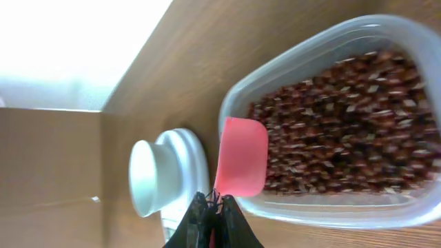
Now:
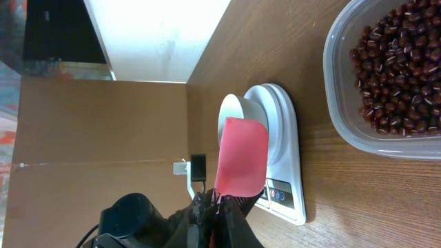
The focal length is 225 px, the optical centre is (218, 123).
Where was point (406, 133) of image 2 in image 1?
[281, 195]
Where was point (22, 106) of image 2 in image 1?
out of view
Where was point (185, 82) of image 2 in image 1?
[100, 111]
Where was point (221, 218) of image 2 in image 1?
on the gripper
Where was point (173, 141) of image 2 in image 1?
[82, 178]
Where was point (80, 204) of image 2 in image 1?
out of view
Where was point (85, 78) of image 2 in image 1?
out of view
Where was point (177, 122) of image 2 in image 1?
[88, 155]
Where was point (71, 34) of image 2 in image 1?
out of view
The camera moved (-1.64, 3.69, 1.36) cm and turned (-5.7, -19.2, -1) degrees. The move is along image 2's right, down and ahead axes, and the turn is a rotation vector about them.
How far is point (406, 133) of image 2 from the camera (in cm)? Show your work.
Same point in image 1: (281, 195)
Lens distortion: small
Corrected for the turn = (281, 195) rotated by (5.7, 19.2, 1) degrees = (370, 183)
Shift in y = 183 - 133 = 50 px
Pixels from centre = 183 - 123 = 60 px
Depth = (focal length · move down - pixels from centre · move ahead) / shift = (225 · 3.69 - 60 · 1.36) / 50 = (830.25 - 81.6) / 50 = 748.65 / 50 = 15.0 cm
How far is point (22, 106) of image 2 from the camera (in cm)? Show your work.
Same point in image 1: out of view, so can't triangulate
Estimated depth ≈ 100.5 cm
